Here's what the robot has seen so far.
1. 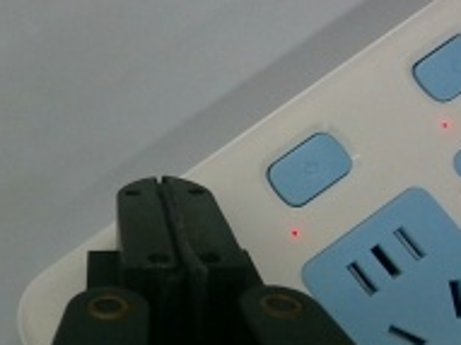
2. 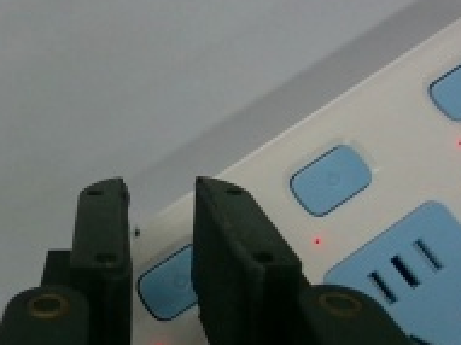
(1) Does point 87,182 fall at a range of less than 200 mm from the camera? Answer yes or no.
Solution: yes
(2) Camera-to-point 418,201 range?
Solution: 130 mm
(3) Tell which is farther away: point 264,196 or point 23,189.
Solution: point 23,189
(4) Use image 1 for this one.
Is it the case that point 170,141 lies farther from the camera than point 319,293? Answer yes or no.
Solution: yes
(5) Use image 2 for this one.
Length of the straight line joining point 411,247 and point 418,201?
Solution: 11 mm
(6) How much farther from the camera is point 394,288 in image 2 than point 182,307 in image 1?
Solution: 45 mm
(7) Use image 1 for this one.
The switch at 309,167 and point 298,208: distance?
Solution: 10 mm
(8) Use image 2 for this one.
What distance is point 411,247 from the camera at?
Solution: 126 mm
